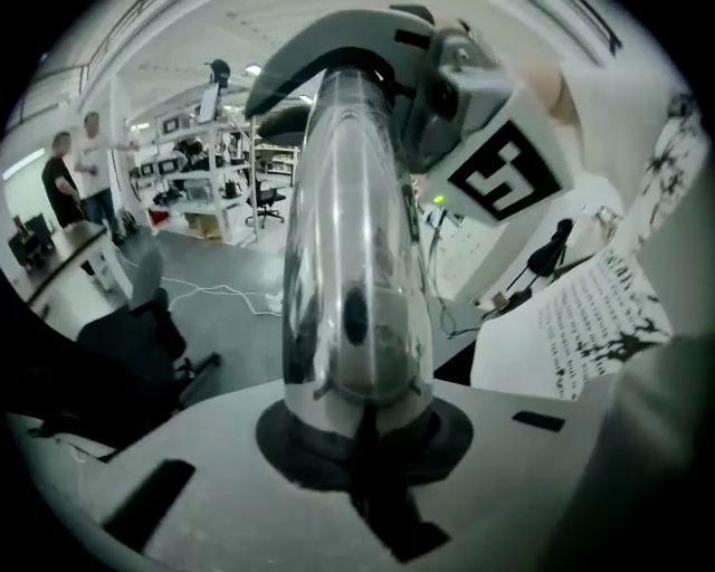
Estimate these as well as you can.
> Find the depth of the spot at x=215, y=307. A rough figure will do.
97cm
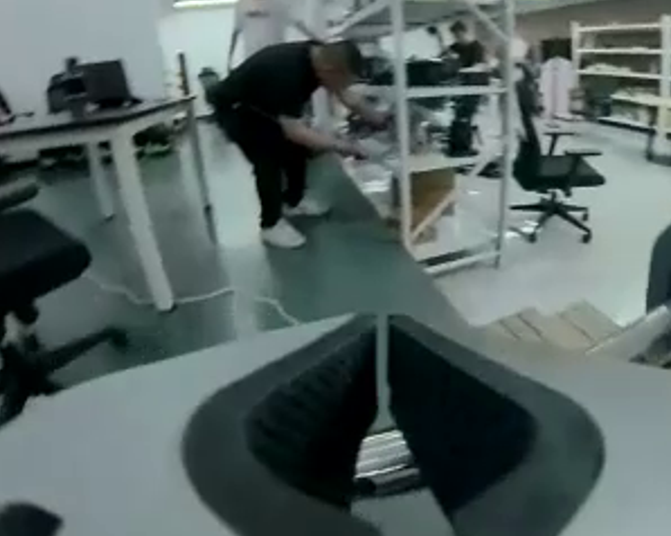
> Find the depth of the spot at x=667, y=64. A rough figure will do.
289cm
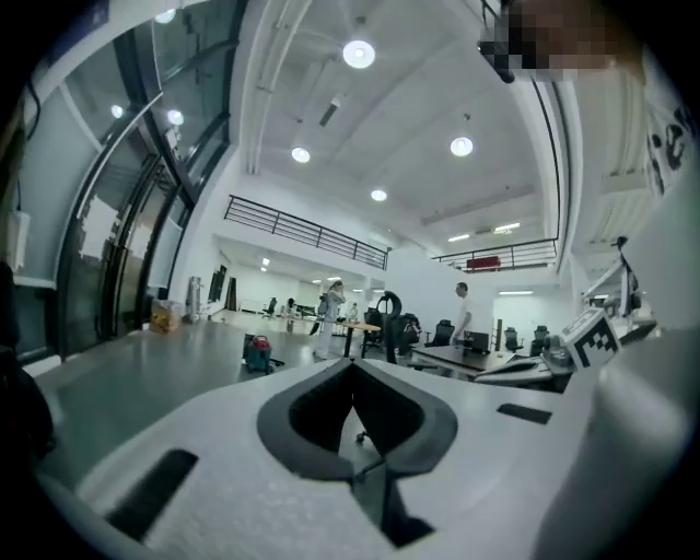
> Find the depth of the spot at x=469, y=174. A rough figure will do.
458cm
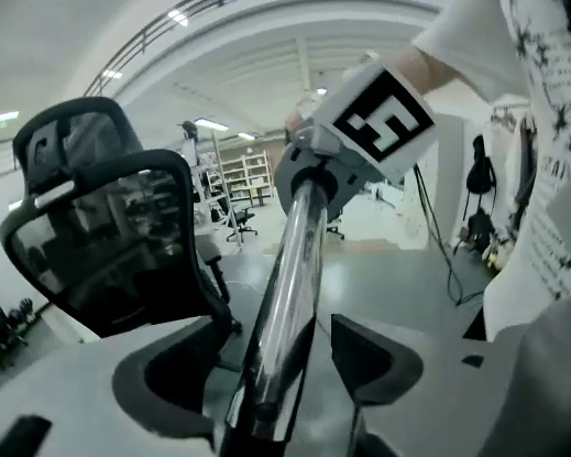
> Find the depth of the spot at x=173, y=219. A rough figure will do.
34cm
